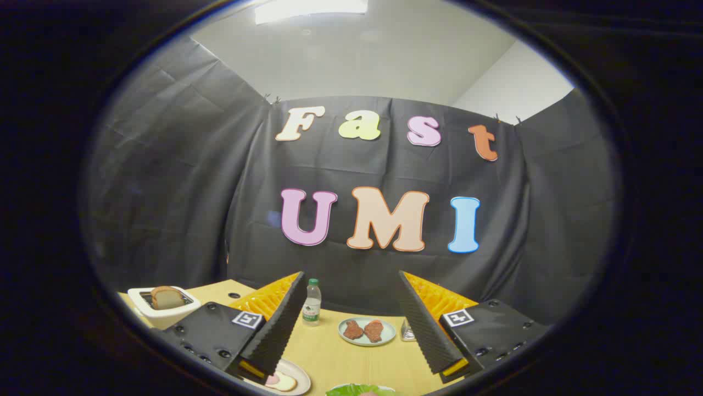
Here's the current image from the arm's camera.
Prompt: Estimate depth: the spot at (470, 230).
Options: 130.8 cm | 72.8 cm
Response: 72.8 cm

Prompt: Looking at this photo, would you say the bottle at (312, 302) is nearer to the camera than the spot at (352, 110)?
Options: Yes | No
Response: Yes

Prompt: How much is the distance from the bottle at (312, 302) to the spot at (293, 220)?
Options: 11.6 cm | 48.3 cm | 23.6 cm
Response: 48.3 cm

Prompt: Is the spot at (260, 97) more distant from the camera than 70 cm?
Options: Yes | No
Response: Yes

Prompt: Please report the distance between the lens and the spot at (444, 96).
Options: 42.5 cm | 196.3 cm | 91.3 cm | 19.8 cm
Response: 196.3 cm

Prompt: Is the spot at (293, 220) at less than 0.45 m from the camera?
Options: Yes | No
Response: No

